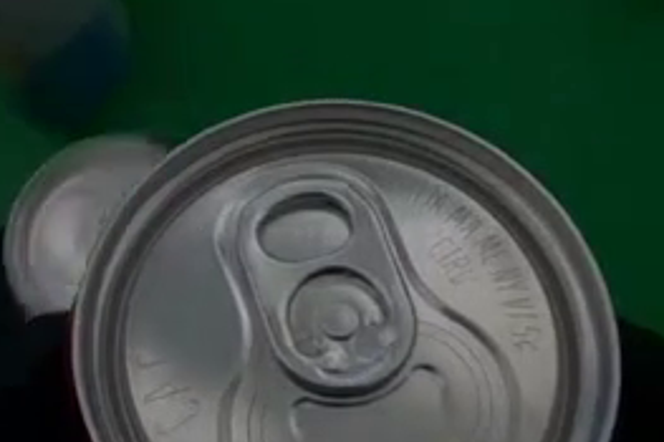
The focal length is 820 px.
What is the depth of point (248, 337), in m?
0.089
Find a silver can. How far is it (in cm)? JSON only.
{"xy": [347, 357], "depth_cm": 8.6}
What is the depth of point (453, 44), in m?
0.360
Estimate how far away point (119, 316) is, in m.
0.092
